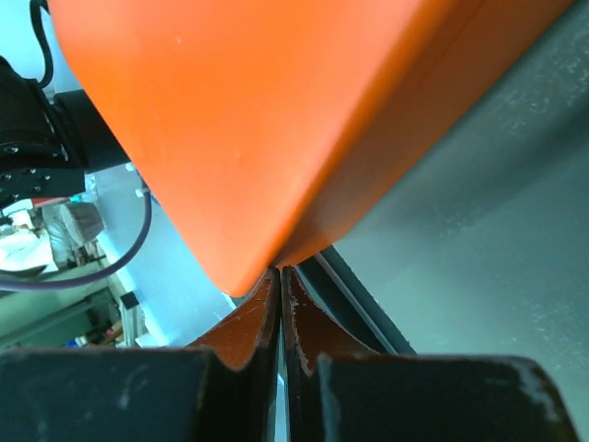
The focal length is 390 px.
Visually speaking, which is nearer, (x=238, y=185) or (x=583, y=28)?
(x=583, y=28)

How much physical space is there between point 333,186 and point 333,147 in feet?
0.063

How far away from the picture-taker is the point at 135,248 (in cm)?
33.8

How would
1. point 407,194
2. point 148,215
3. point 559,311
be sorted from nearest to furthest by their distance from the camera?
point 559,311
point 407,194
point 148,215

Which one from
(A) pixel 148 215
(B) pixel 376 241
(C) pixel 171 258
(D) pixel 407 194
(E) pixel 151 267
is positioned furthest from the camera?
(E) pixel 151 267

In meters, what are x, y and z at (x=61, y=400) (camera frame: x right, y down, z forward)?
(-0.019, 0.015, 0.031)

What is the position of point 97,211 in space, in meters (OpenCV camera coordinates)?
(-0.341, -0.016, 0.661)

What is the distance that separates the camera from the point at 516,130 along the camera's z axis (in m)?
0.117

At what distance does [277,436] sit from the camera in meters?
0.105

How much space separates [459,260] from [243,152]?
0.305 feet

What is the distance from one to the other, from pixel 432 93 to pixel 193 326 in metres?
0.439

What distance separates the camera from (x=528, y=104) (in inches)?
4.39

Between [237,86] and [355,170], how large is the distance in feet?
0.134

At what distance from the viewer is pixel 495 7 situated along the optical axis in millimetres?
73

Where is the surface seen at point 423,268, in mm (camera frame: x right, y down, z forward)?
(55, 20, 165)

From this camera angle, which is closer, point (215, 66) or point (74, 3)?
point (215, 66)

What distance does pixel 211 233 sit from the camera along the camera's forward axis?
15.9 centimetres

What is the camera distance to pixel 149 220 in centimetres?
37.6

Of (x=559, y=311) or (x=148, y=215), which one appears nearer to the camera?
(x=559, y=311)

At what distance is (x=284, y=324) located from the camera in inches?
3.84

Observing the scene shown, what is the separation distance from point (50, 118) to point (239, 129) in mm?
211

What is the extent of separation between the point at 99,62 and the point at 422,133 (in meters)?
0.152

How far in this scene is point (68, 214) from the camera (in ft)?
2.070
